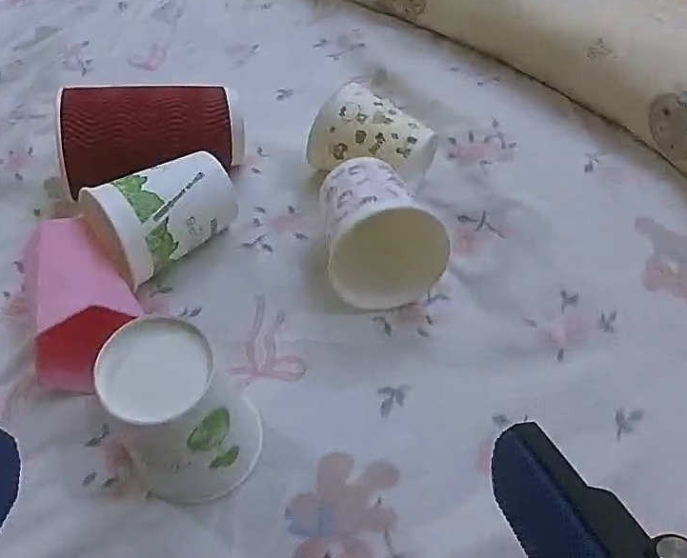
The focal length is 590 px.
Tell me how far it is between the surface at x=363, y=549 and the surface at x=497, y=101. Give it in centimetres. 34.5
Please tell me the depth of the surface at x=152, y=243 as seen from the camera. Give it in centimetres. 32.1
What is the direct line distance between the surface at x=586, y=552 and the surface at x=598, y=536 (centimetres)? 0.3
